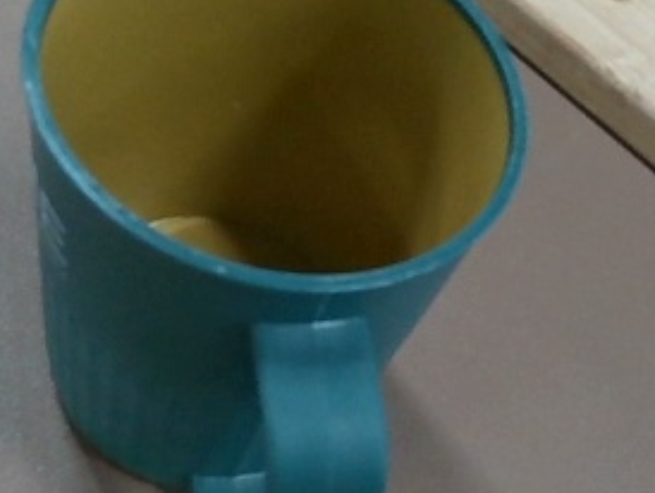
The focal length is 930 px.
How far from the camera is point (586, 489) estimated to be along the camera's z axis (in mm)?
228

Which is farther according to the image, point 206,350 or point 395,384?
point 395,384

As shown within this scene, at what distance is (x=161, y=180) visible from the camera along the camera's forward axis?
225 millimetres

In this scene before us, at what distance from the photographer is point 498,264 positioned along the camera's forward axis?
0.262m

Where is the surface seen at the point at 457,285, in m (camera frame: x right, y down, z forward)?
(0.036, 0.011, 0.254)

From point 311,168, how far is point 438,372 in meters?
0.063

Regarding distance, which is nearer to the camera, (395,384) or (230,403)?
(230,403)

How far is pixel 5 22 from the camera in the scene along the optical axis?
0.887 ft

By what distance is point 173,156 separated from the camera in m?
0.219

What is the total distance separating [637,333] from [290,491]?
161 millimetres

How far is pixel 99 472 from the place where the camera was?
0.202 meters

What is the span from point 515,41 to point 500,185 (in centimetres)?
18.3

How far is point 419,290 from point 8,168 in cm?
14.4

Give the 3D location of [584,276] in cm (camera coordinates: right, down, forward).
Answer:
(7.4, 0.9, 26.7)

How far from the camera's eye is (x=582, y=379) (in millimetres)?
247

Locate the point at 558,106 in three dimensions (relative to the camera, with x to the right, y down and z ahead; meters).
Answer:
(0.076, -0.046, 0.307)

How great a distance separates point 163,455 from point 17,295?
0.209 ft

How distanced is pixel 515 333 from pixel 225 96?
0.103 metres

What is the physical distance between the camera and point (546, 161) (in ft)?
0.953

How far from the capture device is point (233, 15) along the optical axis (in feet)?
0.606
